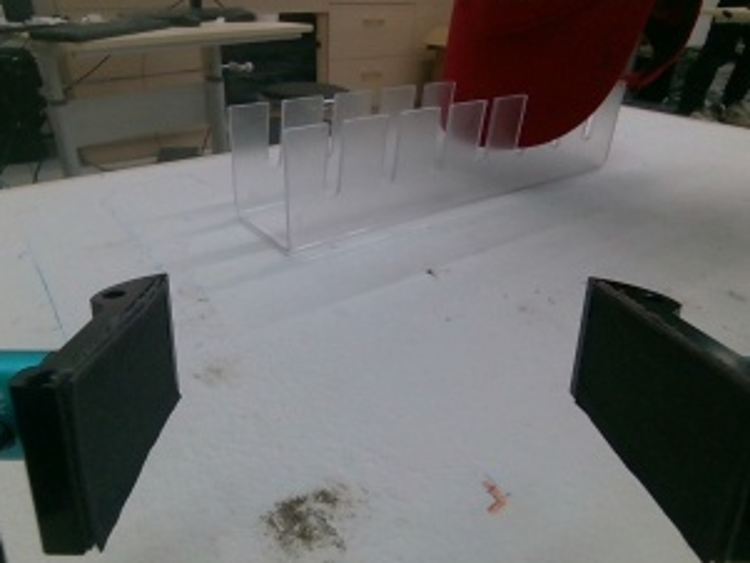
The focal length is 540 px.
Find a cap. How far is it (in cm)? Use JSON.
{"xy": [544, 38], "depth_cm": 33.9}
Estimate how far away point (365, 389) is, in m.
0.202
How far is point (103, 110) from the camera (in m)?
1.761
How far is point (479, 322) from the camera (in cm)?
24.1
